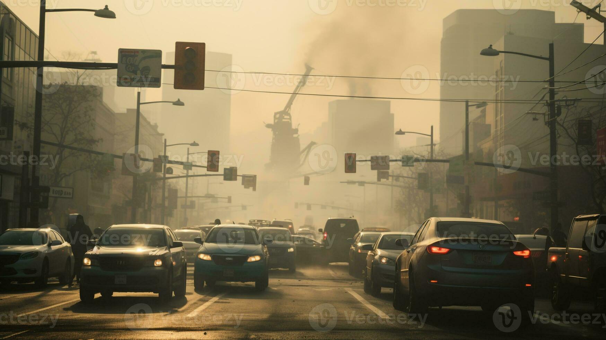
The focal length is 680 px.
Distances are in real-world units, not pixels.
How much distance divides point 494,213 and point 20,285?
57.3 metres

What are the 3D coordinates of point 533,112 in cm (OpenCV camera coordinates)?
(1375, -342, 4088)

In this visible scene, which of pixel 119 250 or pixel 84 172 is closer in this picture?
pixel 119 250

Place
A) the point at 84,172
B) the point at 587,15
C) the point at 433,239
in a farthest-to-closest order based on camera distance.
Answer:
the point at 84,172
the point at 587,15
the point at 433,239

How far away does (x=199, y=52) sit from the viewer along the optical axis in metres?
17.4

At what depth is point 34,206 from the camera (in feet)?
85.2

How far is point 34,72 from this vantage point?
164ft

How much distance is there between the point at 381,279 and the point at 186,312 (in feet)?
19.5

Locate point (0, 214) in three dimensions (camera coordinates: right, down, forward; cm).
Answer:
(-1868, 273, 4234)

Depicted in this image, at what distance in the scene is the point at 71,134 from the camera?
58344 millimetres

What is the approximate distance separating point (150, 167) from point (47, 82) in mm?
28723

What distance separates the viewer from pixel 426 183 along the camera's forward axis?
56125mm

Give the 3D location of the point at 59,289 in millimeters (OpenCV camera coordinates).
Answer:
(-6637, 3257, 18688)

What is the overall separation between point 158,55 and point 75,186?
49.3 m

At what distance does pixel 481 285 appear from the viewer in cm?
1096

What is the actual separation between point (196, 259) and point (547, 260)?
356 inches

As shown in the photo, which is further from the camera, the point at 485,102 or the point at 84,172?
the point at 84,172

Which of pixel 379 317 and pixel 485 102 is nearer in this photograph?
pixel 379 317

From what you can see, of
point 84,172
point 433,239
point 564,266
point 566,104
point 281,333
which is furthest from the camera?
point 84,172

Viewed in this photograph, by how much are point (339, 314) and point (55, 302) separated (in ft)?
20.6

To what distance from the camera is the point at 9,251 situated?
18.8 meters

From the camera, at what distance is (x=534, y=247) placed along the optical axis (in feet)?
61.9

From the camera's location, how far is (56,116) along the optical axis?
56.4 meters
